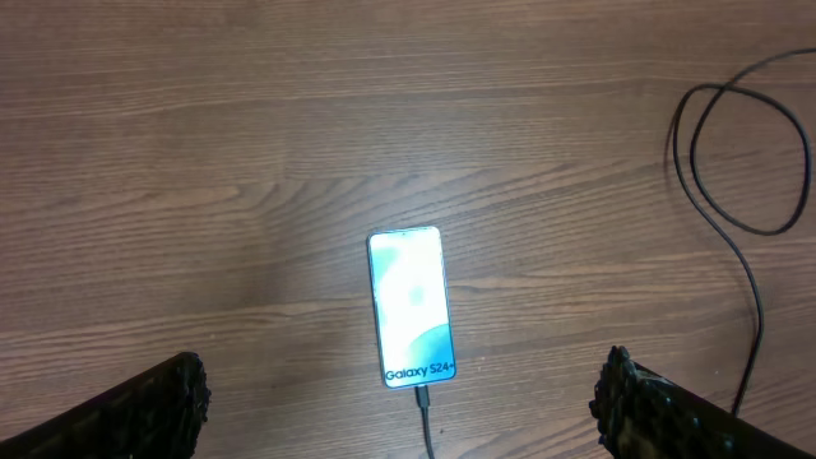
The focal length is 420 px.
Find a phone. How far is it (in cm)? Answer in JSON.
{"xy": [415, 337], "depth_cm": 42.2}
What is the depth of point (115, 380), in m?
0.382
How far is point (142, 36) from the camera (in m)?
0.422
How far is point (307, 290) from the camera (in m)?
0.419
